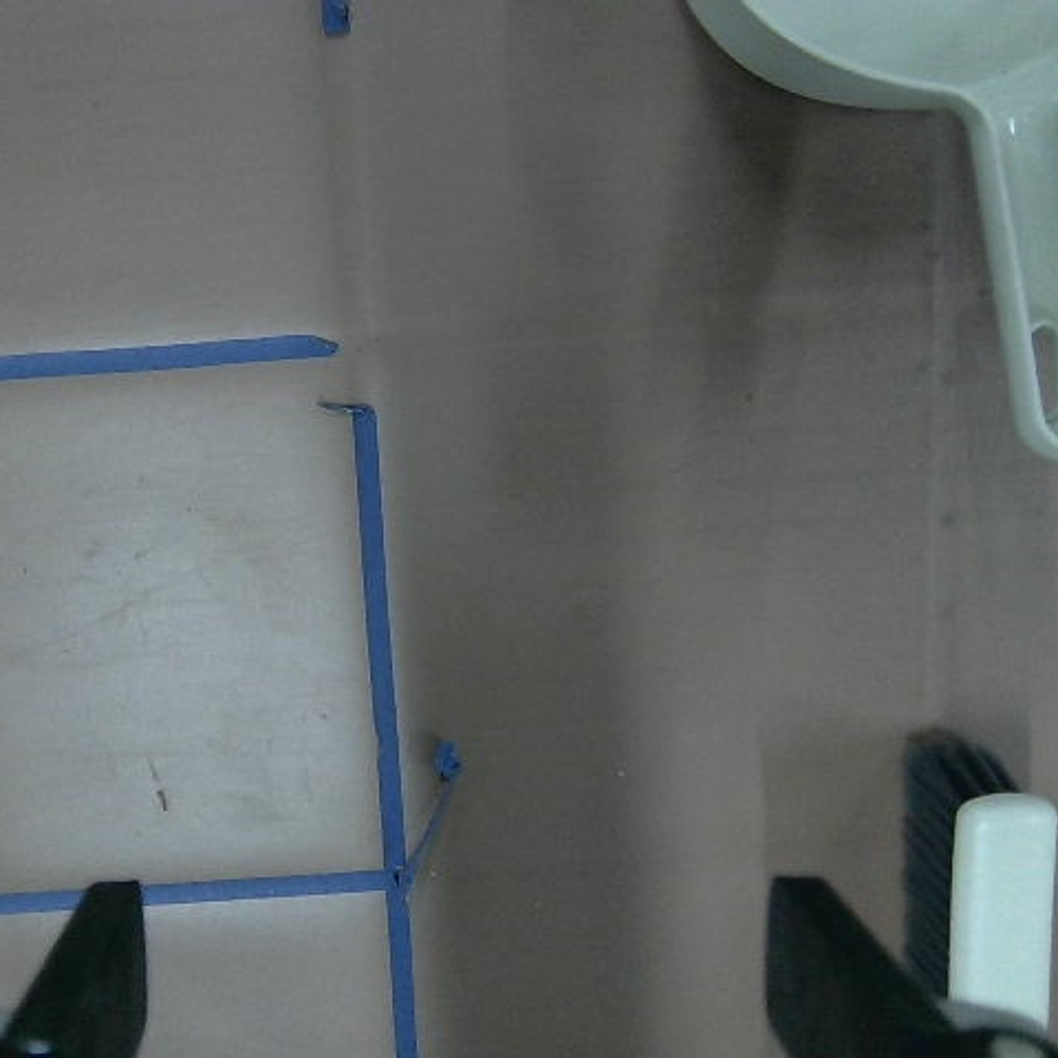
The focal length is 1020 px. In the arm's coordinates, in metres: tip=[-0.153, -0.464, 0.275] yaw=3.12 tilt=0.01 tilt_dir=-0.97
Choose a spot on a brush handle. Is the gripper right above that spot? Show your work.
Brush handle: pixel (1003, 847)
Spot straight below the gripper: (423, 597)
Gap right in the image ≈ 0.221 m
Gap up in the image ≈ -0.092 m
Image right, in the arm's axes = (cos(yaw), sin(yaw)) = (cos(3.12), sin(3.12)) = (-1.000, 0.022)
Image up, in the arm's axes = (-sin(yaw), cos(yaw)) = (-0.022, -1.000)
Move = gap right × image right + gap up × image up = 0.221 × (-1.000, 0.022) + (-0.092) × (-0.022, -1.000) = (-0.219, 0.097) m
New position = tip + move = (-0.153, -0.464) + (-0.219, 0.097) = (-0.372, -0.367) m
Distance to move = √((-0.219)² + 0.097²) = 0.240 m
Lined up (within 0.02 m)? 0.240 ≥ 0.02, so no
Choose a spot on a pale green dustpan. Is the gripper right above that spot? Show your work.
Pale green dustpan: pixel (999, 65)
Spot straight below the gripper: (423, 597)
Gap right in the image ≈ 0.232 m
Gap up in the image ≈ 0.213 m
Image right, in the arm's axes = (cos(yaw), sin(yaw)) = (cos(3.12), sin(3.12)) = (-1.000, 0.022)
Image up, in the arm's axes = (-sin(yaw), cos(yaw)) = (-0.022, -1.000)
Move = gap right × image right + gap up × image up = 0.232 × (-1.000, 0.022) + 0.213 × (-0.022, -1.000) = (-0.237, -0.208) m
New position = tip + move = (-0.153, -0.464) + (-0.237, -0.208) = (-0.390, -0.672) m
Distance to move = √((-0.237)² + (-0.208)²) = 0.315 m
Lined up (within 0.02 m)? 0.315 ≥ 0.02, so no
